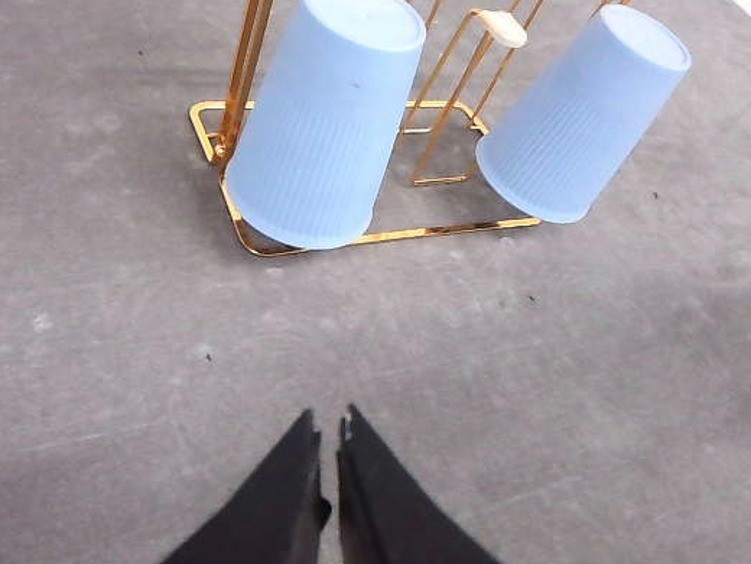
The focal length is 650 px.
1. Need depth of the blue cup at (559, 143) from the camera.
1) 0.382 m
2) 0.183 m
1
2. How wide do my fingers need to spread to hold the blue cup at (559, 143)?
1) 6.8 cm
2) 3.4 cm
1
